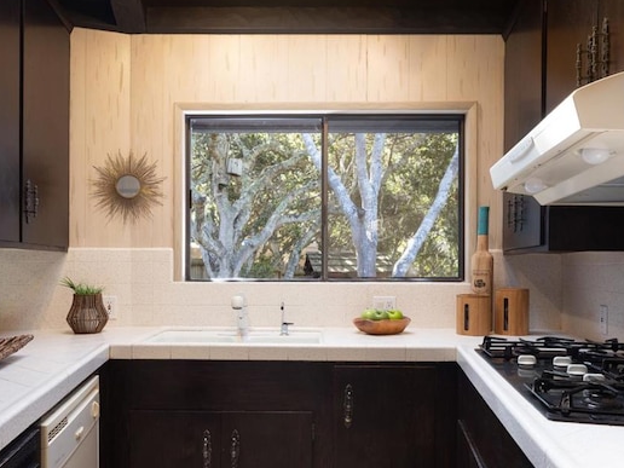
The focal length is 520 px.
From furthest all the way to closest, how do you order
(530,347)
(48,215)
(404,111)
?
(404,111) → (48,215) → (530,347)

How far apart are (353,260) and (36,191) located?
150cm

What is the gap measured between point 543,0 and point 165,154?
1776 millimetres

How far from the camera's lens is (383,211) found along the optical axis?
2733 millimetres

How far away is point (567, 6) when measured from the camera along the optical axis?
1.77 meters

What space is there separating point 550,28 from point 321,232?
4.40 ft

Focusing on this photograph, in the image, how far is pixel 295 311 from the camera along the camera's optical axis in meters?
2.58

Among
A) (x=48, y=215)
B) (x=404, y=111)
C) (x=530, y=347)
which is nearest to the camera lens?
(x=530, y=347)

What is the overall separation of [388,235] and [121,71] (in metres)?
1.57

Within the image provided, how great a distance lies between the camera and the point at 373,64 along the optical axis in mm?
2628

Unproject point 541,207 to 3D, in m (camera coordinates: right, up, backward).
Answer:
(0.84, 0.10, -1.94)

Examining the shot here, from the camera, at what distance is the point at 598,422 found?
1.03 meters

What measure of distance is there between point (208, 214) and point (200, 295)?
431mm

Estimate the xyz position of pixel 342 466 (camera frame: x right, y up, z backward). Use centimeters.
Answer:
(12, -90, -203)

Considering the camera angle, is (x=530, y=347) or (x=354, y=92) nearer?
(x=530, y=347)

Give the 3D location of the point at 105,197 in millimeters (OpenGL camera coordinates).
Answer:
(-1016, 178, -2558)

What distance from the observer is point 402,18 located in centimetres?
260

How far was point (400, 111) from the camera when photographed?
8.74 ft

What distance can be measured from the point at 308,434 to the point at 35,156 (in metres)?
1.56

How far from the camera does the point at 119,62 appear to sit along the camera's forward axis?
2.59 metres

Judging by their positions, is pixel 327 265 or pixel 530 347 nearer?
pixel 530 347

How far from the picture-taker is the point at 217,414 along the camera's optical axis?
2.05m
